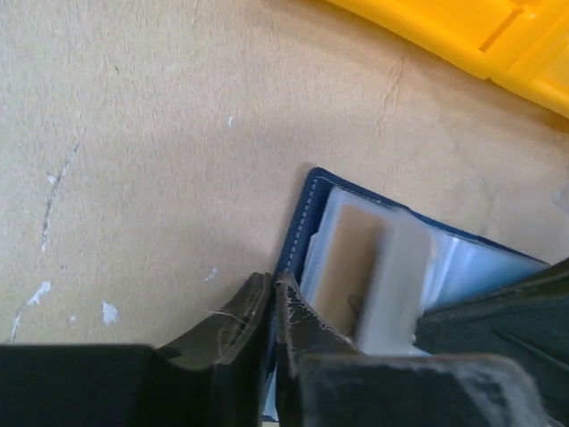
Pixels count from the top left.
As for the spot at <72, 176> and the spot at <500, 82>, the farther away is the spot at <500, 82>.
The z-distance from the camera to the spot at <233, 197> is 14.8 centimeters.
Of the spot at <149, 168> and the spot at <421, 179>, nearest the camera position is the spot at <149, 168>.
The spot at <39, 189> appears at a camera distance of 12.2 centimeters.
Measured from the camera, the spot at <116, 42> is 12.9 centimeters away.
